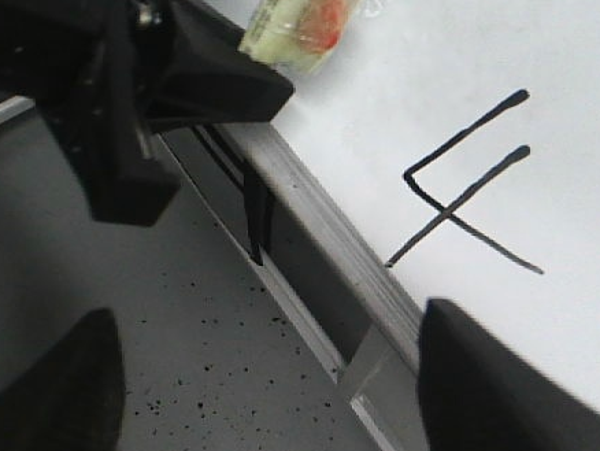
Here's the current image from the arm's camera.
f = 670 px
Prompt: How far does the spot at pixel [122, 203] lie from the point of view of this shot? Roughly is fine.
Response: Looks like 19 centimetres.

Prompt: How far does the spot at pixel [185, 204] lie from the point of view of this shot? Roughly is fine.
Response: Looks like 129 centimetres.

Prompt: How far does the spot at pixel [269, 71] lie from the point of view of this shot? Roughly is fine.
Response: Looks like 26 centimetres.

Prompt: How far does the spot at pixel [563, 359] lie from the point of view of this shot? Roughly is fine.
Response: Looks like 26 centimetres.

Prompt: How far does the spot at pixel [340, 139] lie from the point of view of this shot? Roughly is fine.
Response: Looks like 30 centimetres.

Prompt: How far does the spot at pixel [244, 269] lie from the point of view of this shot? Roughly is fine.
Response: Looks like 124 centimetres.

